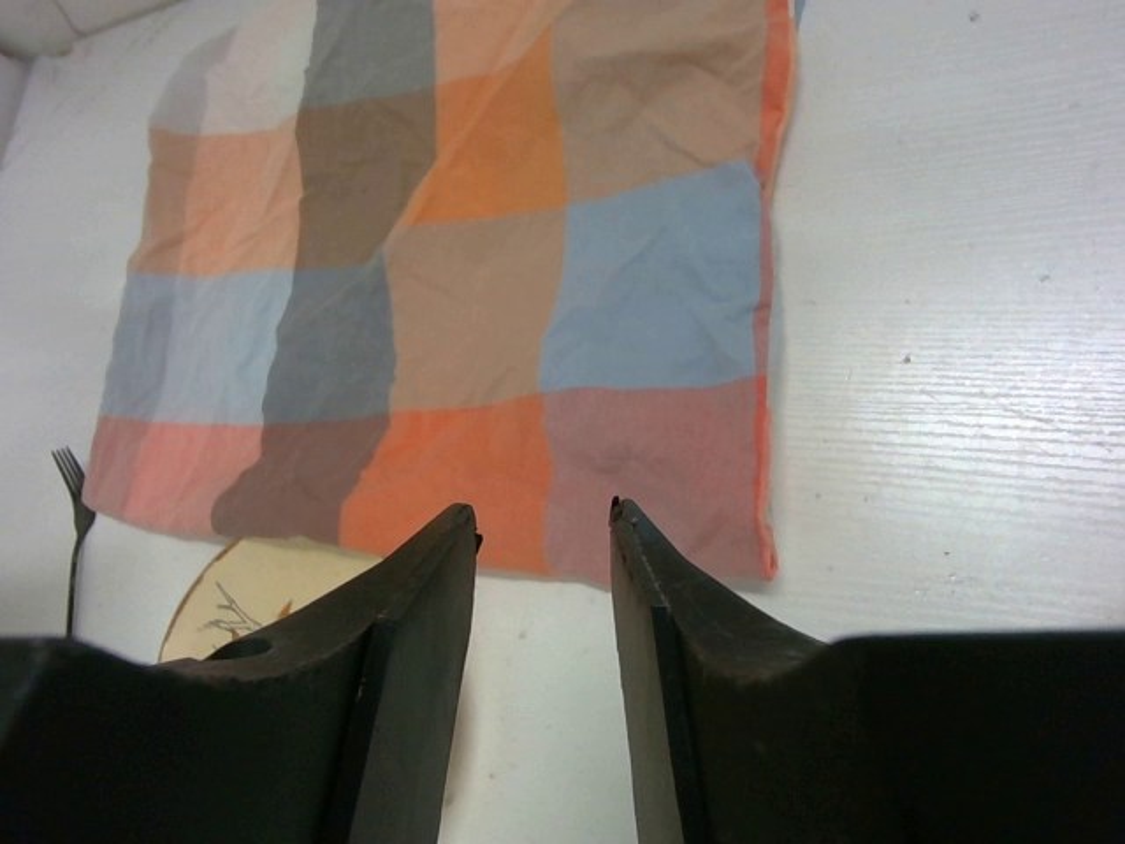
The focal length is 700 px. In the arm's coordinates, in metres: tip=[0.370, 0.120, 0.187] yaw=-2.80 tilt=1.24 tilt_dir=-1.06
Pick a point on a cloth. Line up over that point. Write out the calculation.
Cloth: at (450, 259)
Spot straight below the gripper: (727, 582)
Gap right in the image ~ -0.128 m
Gap up in the image ~ 0.173 m
Image right, in the arm's axes = (cos(yaw), sin(yaw)) = (cos(-2.80), sin(-2.80)) = (-0.942, -0.335)
Image up, in the arm's axes = (-sin(yaw), cos(yaw)) = (0.335, -0.942)
Move = gap right * image right + gap up * image up = -0.128 * (-0.942, -0.335) + 0.173 * (0.335, -0.942) = (0.179, -0.120) m
Goal = tip + move = (0.370, 0.120) + (0.179, -0.120) = (0.549, 0.000) m
Length of the move = sqrt(0.179**2 + (-0.120)**2) = 0.216 m
Lined up already (within 0.02 m)? 0.216 >= 0.02, so no
